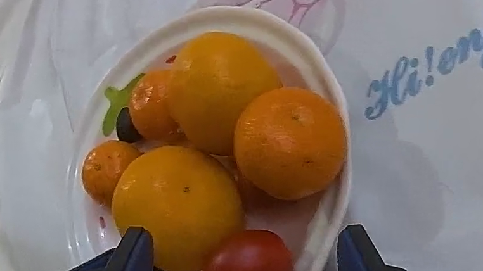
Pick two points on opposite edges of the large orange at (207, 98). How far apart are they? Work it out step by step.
Real size ≈ 5.3 cm
Endpoints: (183, 132), (249, 41)
Apparent size = √((249 - 183)² + (132 - 41)²) = 112 px
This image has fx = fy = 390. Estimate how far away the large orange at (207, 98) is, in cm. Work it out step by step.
Distance = focal length · real size / apparent size = 390 · 5.3 / 112 = 18.5 cm
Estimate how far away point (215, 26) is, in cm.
22.7
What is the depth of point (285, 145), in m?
0.143
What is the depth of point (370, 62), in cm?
17.3
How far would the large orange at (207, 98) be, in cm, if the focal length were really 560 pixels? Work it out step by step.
Distance = focal length · real size / apparent size = 560 · 5.3 / 112 = 26.5 cm
